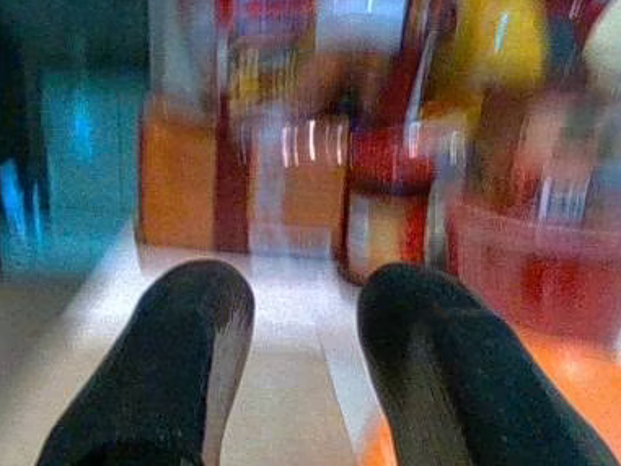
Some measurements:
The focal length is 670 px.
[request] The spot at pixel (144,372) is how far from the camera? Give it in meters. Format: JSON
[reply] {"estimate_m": 0.067}
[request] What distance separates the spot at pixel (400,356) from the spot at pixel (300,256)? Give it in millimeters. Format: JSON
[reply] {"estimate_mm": 436}
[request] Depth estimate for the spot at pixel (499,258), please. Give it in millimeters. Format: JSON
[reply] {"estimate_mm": 396}
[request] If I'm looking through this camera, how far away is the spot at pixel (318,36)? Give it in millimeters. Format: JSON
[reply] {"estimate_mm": 474}
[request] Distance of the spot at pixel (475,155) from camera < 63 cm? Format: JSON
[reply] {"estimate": true}
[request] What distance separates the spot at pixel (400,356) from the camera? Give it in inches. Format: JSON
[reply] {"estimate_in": 3.5}
